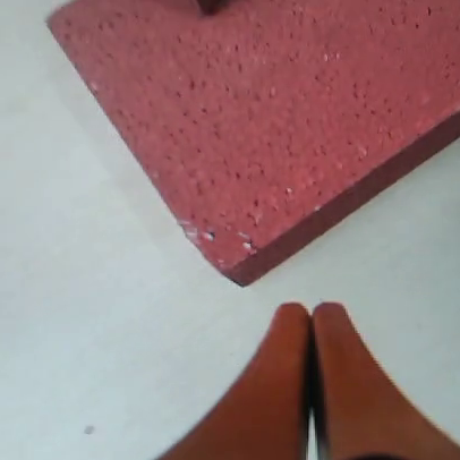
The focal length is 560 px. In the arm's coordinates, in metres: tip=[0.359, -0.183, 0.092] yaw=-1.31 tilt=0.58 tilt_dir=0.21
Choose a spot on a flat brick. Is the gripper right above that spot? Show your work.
Flat brick: pixel (340, 101)
Where the gripper would land: (299, 335)
Offset right in the image ≈ 0.011 m
Offset up in the image ≈ 0.077 m
Image right, in the arm's axes = (cos(yaw), sin(yaw)) = (cos(-1.31), sin(-1.31)) = (0.258, -0.966)
Image up, in the arm's axes = (-sin(yaw), cos(yaw)) = (0.966, 0.258)
Move = offset right * image right + offset up * image up = 0.011 * (0.258, -0.966) + 0.077 * (0.966, 0.258) = (0.077, 0.009) m
Target = tip + move = (0.359, -0.183) + (0.077, 0.009) = (0.436, -0.174) m
Length of the move = sqrt(0.077^2 + 0.009^2) = 0.078 m
Lined up (within 0.02 m)? 0.078 >= 0.02, so no
